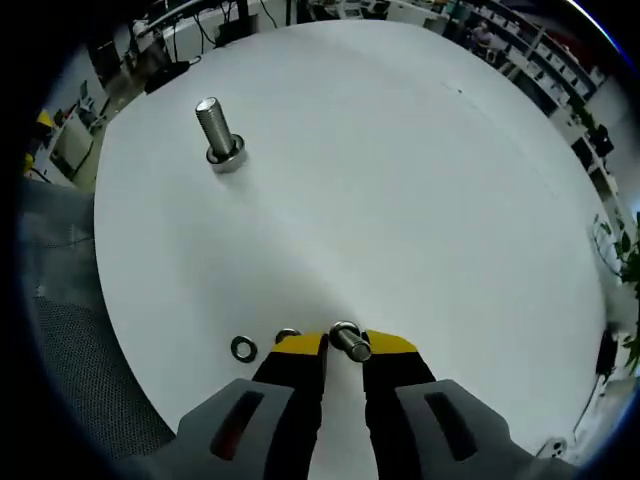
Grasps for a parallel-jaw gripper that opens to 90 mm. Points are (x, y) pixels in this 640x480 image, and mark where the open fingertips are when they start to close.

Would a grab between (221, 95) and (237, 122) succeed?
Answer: No

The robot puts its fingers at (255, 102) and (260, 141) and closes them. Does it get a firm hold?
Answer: No

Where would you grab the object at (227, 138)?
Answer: [[198, 137], [235, 120]]

